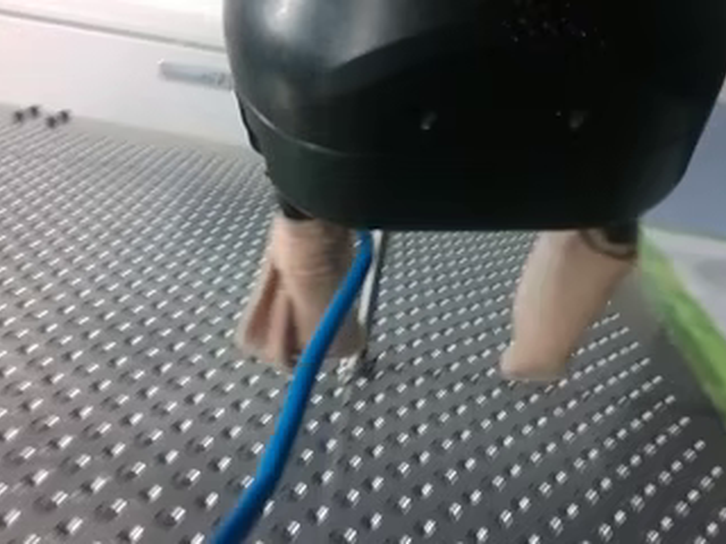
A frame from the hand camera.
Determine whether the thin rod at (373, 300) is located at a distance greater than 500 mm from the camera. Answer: Nope
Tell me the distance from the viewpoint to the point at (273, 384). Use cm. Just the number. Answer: 32.3
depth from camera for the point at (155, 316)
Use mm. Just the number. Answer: 365
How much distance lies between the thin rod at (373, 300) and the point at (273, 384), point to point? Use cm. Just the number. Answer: 6.2
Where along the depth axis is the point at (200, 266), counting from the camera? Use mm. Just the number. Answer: 431
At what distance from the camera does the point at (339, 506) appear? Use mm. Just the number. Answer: 255
